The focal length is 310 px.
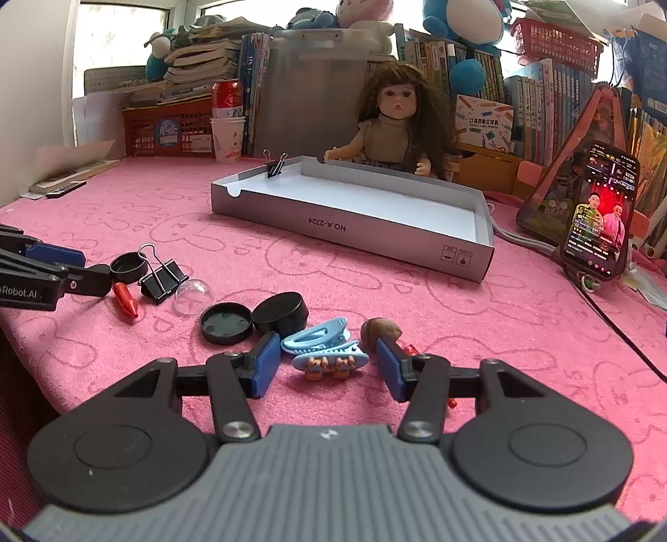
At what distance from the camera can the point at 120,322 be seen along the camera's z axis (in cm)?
17.4

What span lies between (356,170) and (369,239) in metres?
0.244

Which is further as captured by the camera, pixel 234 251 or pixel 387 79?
pixel 387 79

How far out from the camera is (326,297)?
0.730 ft

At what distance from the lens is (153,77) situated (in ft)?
2.104

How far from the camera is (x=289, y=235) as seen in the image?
0.304m

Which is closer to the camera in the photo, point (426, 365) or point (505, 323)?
point (426, 365)

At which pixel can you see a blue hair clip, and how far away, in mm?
[329,361], 150 mm

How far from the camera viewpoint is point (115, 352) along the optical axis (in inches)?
5.94

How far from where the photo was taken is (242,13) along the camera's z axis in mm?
708

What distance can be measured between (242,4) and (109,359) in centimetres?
104.8

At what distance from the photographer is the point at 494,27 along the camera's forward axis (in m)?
0.461

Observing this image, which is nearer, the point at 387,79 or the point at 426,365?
the point at 426,365

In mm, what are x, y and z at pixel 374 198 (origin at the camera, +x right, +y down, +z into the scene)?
(64, -95, 434)

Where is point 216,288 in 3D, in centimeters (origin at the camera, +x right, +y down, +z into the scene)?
(-8.3, 1.7, 21.9)

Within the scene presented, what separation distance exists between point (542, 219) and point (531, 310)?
0.712 ft

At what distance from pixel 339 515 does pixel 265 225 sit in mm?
304

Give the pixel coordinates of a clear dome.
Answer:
(193,293)

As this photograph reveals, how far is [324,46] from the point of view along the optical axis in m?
0.541
